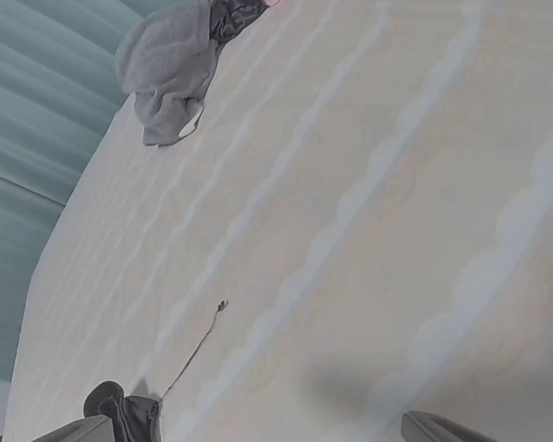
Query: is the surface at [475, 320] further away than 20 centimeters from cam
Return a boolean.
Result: false
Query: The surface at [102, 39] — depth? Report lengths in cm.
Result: 123 centimeters
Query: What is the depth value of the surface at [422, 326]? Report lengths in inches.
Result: 5 inches
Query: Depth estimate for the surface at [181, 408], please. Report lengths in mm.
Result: 186 millimeters
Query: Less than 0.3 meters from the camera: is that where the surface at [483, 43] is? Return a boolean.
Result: true
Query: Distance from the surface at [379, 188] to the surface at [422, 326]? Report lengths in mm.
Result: 71 millimeters
